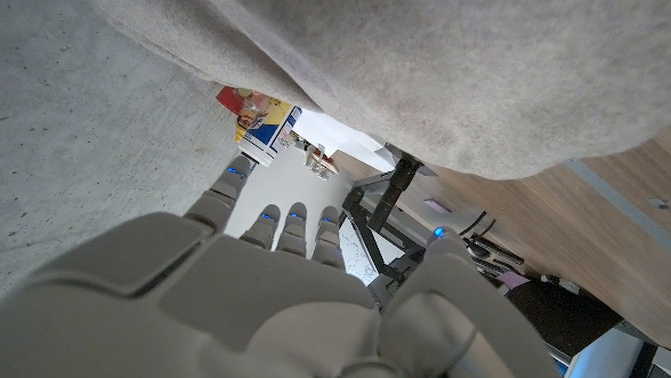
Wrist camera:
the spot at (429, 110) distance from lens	0.181 metres
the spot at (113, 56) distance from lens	0.395 metres
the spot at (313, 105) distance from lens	0.320 metres
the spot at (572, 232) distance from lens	0.407 metres
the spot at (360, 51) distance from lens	0.132 metres
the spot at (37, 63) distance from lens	0.312 metres
